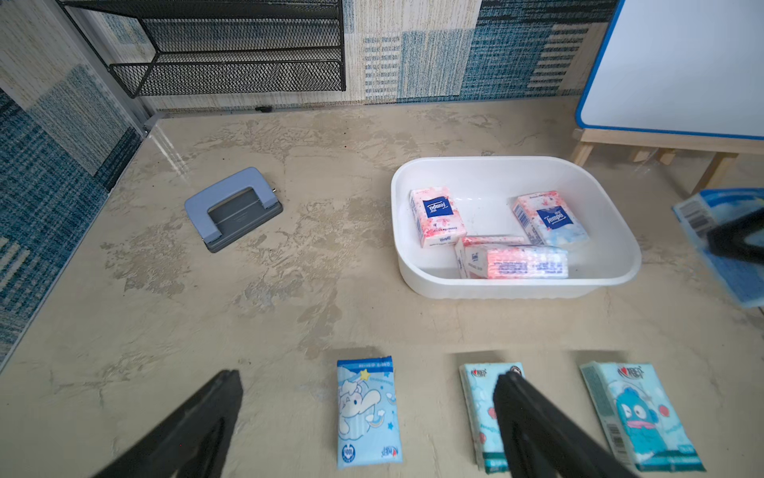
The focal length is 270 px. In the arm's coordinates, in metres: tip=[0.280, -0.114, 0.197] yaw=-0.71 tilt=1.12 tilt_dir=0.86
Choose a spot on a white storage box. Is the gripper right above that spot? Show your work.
White storage box: pixel (486, 181)
Spot straight below the gripper: (367, 420)
Error right in the picture ≈ 0.156 m
Error up in the picture ≈ 0.245 m
Picture right, in the arm's axes = (cos(yaw), sin(yaw)) = (cos(-0.71), sin(-0.71)) = (0.758, -0.652)
Picture up, in the arm's axes = (-sin(yaw), cos(yaw)) = (0.652, 0.758)
Move = error right × picture right + error up × picture up = 0.156 × (0.758, -0.652) + 0.245 × (0.652, 0.758) = (0.278, 0.084) m
Target = tip + move = (0.280, -0.114) + (0.278, 0.084) = (0.558, -0.030) m
Length of the move = √(0.278² + 0.084²) = 0.290 m
Lined up (within 0.02 m)? 0.290 ≥ 0.02, so no
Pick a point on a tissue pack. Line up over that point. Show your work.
Tissue pack: pixel (648, 440)
Spot straight below the gripper: (367, 420)
Error right in the picture ≈ 0.218 m
Error up in the picture ≈ -0.012 m
Picture right, in the arm's axes = (cos(yaw), sin(yaw)) = (cos(-0.71), sin(-0.71)) = (0.758, -0.652)
Picture up, in the arm's axes = (-sin(yaw), cos(yaw)) = (0.652, 0.758)
Move = error right × picture right + error up × picture up = 0.218 × (0.758, -0.652) + (-0.012) × (0.652, 0.758) = (0.157, -0.151) m
Target = tip + move = (0.280, -0.114) + (0.157, -0.151) = (0.437, -0.265) m
Length of the move = √(0.157² + (-0.151)²) = 0.218 m
Lined up before moving (within 0.02 m)? 0.218 ≥ 0.02, so no
